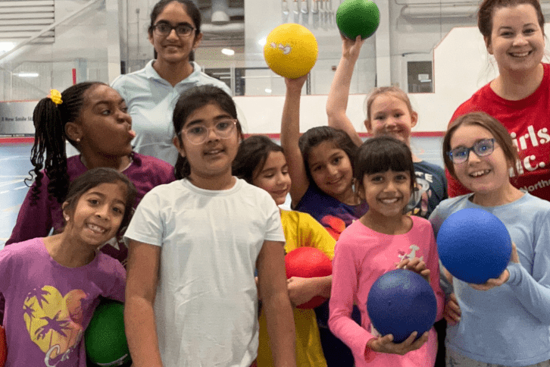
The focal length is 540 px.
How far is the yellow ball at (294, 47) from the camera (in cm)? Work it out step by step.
Edge pixels: (290, 23), (290, 78)
Actual span ≈ 25.8 cm
Span in the image = 78 - 23 = 55 px
Distance from the camera = focal length × actual span / span in the image = 540 × 25.8 / 55 = 253.3 cm
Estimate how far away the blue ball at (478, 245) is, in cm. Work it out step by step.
Edge pixels: (474, 208), (474, 283)
Actual span ≈ 23.2 cm
Span in the image = 283 - 208 = 75 px
Distance from the camera = focal length × actual span / span in the image = 540 × 23.2 / 75 = 167.0 cm
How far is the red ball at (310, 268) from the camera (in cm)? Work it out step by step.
Edge pixels: (308, 246), (308, 308)
Actual span ≈ 24.0 cm
Span in the image = 308 - 246 = 62 px
Distance from the camera = focal length × actual span / span in the image = 540 × 24.0 / 62 = 209.0 cm
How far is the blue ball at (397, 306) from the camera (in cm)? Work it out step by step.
Edge pixels: (399, 268), (399, 343)
Actual span ≈ 24.2 cm
Span in the image = 343 - 268 = 75 px
Distance from the camera = focal length × actual span / span in the image = 540 × 24.2 / 75 = 174.2 cm
